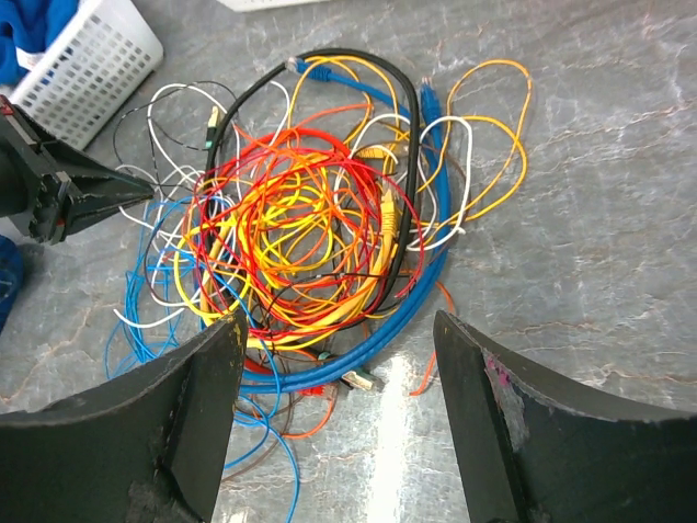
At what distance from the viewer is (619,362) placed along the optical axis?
232mm

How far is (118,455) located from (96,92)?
20.75 inches

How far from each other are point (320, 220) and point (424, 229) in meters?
0.088

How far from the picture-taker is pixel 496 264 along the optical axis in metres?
0.274

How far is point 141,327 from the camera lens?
1.293 ft

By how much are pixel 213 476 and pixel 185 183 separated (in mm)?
369

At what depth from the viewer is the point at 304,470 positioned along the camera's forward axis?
0.293 m

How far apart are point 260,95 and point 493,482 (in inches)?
15.87

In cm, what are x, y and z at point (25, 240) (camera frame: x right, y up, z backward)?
(-41.2, 2.7, -53.8)

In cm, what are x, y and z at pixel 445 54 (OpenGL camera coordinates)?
(7.6, 16.3, -33.5)

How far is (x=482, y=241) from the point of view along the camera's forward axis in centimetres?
28.2

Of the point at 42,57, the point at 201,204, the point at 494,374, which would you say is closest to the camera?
the point at 494,374

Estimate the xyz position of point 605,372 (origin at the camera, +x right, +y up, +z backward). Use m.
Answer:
(0.141, -0.061, -0.233)

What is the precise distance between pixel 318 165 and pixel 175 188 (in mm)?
194

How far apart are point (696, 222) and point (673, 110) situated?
7.1 centimetres

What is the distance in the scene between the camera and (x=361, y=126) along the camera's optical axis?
0.343 m

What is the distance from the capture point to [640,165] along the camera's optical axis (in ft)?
0.832

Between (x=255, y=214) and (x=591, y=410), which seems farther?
(x=255, y=214)

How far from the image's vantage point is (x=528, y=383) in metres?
0.084

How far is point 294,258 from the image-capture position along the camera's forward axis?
0.343 meters

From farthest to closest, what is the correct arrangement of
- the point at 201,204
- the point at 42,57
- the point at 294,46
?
the point at 42,57
the point at 294,46
the point at 201,204

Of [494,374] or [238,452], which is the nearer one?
[494,374]

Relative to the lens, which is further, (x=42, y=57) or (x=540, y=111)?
(x=42, y=57)
